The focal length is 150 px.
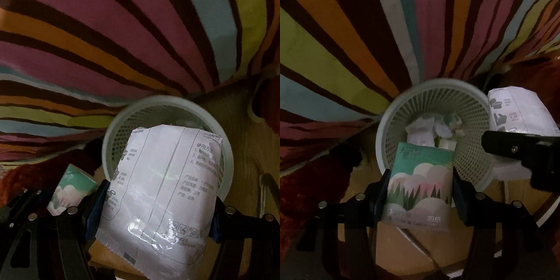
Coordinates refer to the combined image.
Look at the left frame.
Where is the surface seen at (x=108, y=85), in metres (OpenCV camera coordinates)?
(-0.034, -0.057, 0.141)

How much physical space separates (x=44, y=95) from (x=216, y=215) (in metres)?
0.17

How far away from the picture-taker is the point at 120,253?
74 millimetres

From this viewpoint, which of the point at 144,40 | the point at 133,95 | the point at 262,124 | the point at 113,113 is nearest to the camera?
the point at 144,40

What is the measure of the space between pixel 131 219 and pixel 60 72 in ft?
0.40

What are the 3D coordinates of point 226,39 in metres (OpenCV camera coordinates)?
(0.077, -0.095, 0.093)

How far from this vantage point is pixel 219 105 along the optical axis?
0.39 m

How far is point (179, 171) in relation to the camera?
7.9 centimetres

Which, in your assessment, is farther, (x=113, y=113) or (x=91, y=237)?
(x=113, y=113)

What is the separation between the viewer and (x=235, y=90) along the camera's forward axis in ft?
1.16

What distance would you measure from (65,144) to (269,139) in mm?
589

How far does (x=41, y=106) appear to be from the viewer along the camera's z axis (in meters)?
0.14

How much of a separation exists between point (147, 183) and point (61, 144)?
29.7 centimetres

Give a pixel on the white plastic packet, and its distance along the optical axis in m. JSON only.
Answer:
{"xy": [163, 184], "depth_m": 0.079}

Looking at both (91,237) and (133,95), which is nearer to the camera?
(91,237)

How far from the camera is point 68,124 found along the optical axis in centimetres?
20.5

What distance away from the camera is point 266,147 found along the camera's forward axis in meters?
0.33

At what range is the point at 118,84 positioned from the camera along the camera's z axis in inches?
5.76
